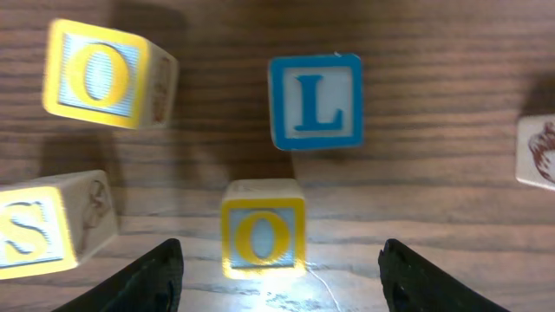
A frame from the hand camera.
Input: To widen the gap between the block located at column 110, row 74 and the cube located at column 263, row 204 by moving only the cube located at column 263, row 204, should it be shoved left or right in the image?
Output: Right.
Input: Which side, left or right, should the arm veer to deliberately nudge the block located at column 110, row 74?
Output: Left.
